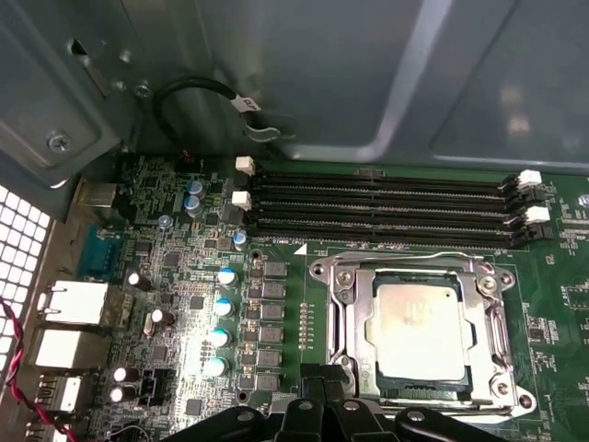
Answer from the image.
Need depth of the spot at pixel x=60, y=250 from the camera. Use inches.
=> 6.2 in
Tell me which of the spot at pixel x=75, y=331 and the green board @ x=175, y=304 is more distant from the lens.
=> The green board @ x=175, y=304
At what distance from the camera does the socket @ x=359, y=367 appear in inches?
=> 6.3 in
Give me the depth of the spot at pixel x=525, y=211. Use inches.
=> 7.1 in
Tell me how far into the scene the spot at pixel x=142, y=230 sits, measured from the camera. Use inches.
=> 7.5 in
